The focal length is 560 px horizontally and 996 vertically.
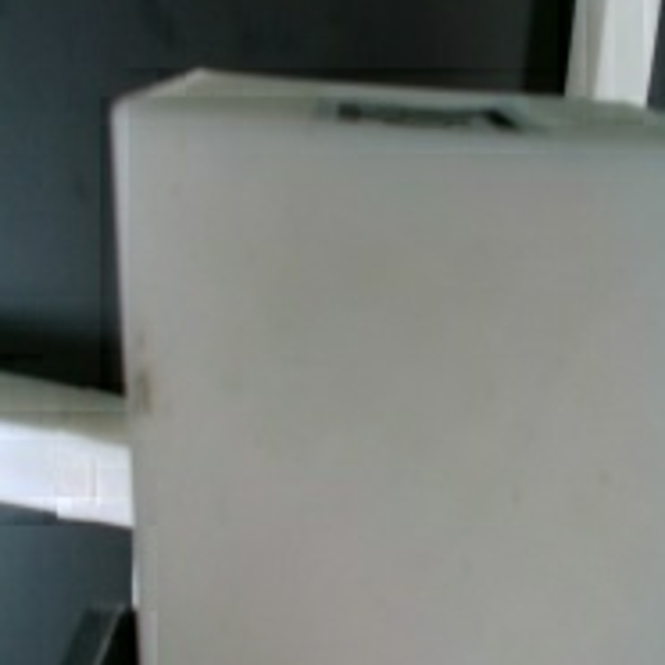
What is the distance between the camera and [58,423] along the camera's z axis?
24.0 cm

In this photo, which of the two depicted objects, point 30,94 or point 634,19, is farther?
point 30,94

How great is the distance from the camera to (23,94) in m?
0.24

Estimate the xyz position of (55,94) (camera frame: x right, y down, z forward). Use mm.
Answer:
(-114, -55, 242)

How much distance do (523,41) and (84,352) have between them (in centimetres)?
20.7

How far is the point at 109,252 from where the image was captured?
25.2cm

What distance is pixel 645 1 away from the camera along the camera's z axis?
0.670 ft

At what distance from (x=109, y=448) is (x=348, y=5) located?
14.3 cm

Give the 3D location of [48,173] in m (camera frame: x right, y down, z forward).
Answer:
(-0.120, -0.038, 0.247)

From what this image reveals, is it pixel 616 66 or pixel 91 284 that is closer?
pixel 616 66

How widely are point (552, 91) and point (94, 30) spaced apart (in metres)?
0.19

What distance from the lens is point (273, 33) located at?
0.24 metres

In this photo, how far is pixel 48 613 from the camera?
0.915 feet

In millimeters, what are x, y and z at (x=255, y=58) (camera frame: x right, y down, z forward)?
(-32, -64, 239)

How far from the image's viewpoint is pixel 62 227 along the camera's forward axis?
25.0cm

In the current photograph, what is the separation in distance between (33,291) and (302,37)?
0.13 m

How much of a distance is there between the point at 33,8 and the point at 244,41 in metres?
0.08

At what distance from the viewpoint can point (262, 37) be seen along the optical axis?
9.36 inches

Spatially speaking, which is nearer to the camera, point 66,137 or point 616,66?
point 616,66

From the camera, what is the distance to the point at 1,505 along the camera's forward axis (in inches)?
10.60

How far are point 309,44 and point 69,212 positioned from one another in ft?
0.36
